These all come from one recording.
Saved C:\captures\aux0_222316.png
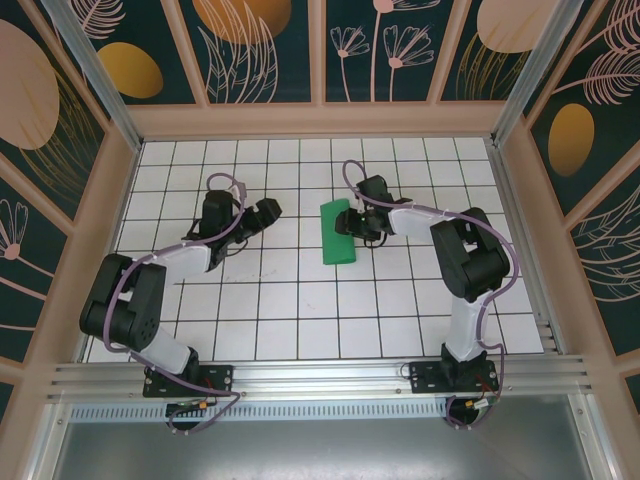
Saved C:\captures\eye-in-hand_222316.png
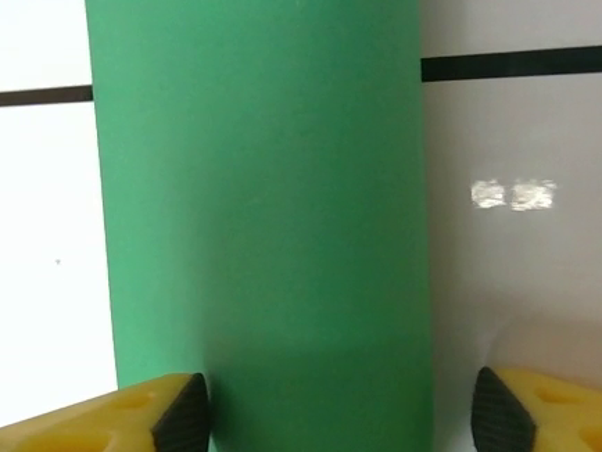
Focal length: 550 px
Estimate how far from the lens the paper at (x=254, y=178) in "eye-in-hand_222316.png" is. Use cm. Somewhere near 8.1 cm.
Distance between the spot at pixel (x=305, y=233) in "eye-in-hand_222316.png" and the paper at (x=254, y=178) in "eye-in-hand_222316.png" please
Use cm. The distance is about 1.1 cm.
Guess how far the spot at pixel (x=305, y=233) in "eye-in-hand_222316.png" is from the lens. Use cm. About 7.8 cm.
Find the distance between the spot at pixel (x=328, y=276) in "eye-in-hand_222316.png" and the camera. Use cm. 7.8 cm.
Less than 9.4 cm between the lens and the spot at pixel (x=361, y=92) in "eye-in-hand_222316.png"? yes
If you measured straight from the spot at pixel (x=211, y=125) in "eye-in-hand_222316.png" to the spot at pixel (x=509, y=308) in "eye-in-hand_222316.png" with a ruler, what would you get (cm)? Straight line: 5.7 cm.
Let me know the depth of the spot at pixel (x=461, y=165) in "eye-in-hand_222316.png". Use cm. I'd estimate 9.0 cm.
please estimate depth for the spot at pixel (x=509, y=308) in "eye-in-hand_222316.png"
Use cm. Estimated at 9.0 cm.
